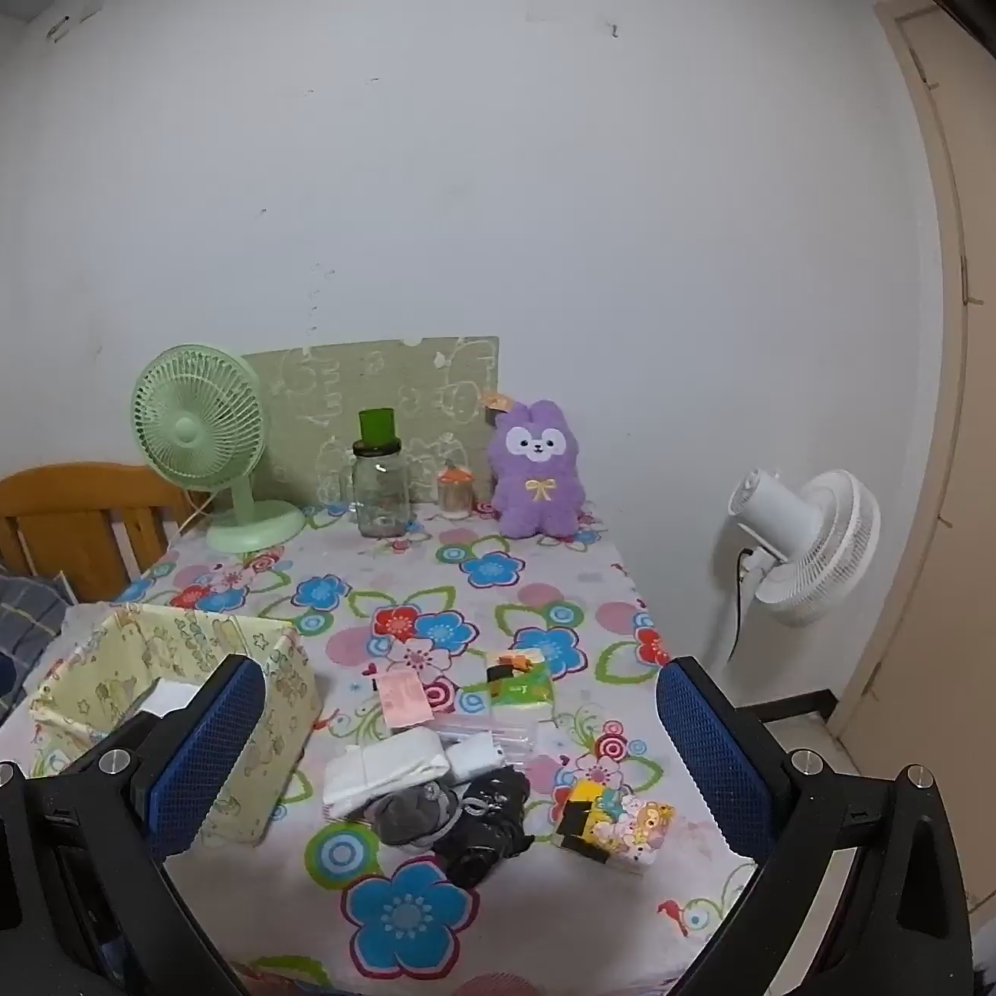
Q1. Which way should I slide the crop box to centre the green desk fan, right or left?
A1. Left.

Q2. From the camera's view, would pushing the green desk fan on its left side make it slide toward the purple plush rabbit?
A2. Yes.

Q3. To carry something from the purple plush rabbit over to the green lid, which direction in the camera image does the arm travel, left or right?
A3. Left.

